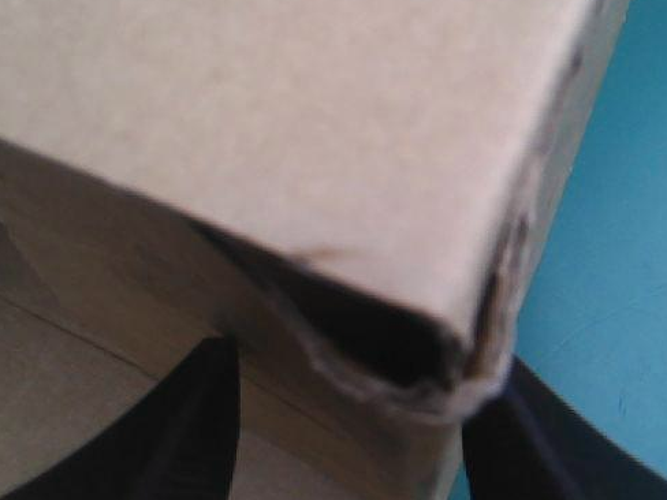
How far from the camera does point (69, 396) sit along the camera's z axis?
0.24 metres

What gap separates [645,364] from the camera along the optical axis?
0.729 ft

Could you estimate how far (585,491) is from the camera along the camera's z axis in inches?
2.99

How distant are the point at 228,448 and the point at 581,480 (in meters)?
0.06

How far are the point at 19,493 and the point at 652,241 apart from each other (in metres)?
0.22

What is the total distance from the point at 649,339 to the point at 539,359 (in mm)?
37

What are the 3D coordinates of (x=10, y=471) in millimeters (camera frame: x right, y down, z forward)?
(-108, 74, 235)

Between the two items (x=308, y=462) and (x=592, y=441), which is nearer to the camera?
(x=592, y=441)

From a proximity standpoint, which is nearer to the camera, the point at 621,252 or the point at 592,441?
the point at 592,441

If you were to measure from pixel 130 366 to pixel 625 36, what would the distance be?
0.23 m

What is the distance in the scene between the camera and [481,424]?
0.356ft

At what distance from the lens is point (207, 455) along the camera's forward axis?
0.10 m

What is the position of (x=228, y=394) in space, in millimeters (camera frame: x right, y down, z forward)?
(-17, 24, 113)

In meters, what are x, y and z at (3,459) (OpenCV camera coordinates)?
(-0.112, 0.071, 0.237)

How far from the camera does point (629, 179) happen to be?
250 millimetres

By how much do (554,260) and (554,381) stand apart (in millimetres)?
44

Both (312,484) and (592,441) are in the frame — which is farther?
(312,484)

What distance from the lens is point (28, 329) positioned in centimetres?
25.5

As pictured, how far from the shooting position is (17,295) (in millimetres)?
262

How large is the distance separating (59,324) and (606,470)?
21.8 centimetres

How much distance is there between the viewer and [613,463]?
82mm
